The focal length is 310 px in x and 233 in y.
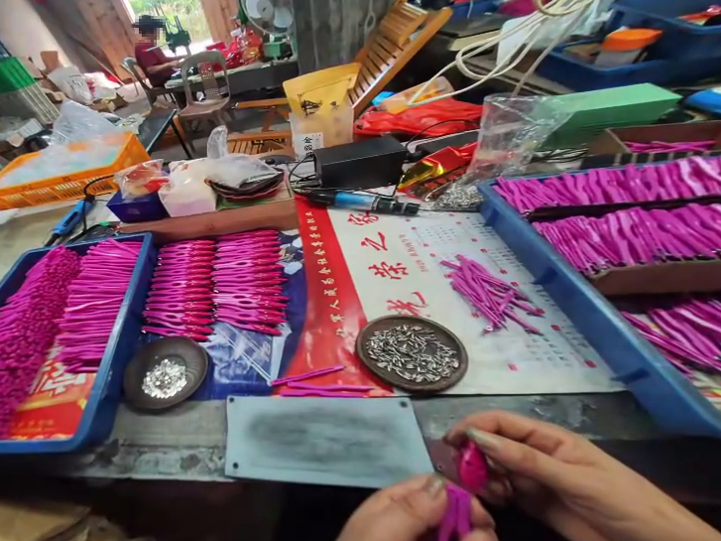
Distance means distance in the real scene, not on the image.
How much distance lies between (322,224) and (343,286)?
186 millimetres

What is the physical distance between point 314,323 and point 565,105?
52.1 cm

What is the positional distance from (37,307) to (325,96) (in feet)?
2.865

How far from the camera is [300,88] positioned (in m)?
0.704

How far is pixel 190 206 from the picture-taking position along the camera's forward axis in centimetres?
48.1

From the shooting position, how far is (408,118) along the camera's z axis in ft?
2.700

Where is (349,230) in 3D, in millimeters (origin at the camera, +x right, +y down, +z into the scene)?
(-21, -98, 610)

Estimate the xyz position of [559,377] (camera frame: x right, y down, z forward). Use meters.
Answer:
(0.191, 0.146, 0.456)

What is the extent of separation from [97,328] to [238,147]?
57.32 inches

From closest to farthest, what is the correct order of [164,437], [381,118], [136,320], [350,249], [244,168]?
[164,437] → [136,320] → [244,168] → [350,249] → [381,118]

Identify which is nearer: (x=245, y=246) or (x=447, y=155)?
(x=245, y=246)

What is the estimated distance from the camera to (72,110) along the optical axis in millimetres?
714

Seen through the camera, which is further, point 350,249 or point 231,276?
point 350,249

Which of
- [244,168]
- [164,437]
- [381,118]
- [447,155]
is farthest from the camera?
[381,118]

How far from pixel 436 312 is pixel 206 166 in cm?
47.3

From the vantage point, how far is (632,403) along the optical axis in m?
0.452

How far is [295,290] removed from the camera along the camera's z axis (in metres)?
0.503

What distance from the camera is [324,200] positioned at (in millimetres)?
666

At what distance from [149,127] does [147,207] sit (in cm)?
155.6

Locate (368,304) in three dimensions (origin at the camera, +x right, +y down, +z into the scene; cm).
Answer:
(0.7, 6.4, 49.5)

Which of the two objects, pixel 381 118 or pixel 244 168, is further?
pixel 381 118

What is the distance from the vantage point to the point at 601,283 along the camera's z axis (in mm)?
562

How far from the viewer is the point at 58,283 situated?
1.381ft
